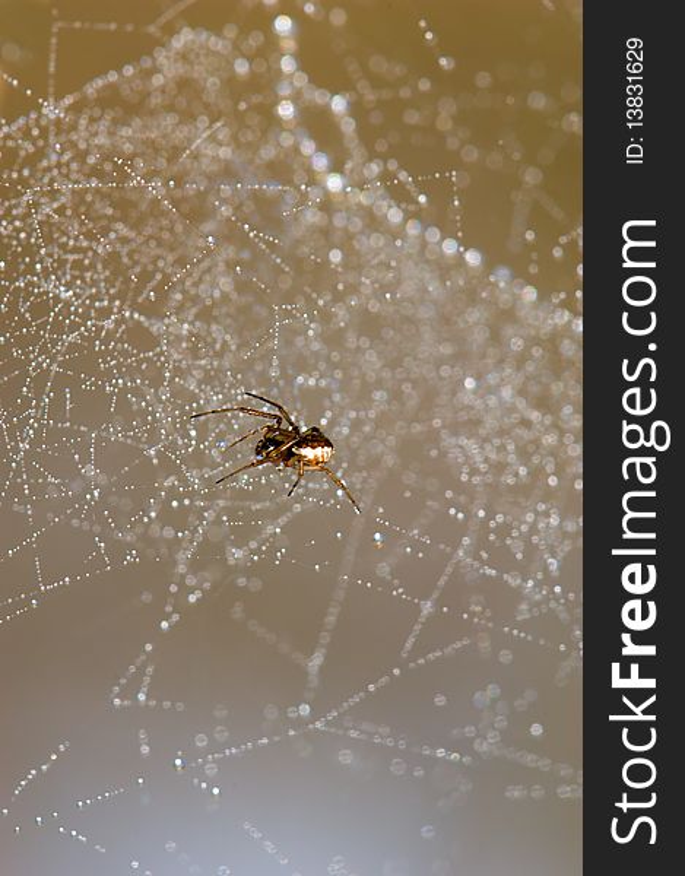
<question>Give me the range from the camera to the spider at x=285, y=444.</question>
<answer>0.10 metres</answer>
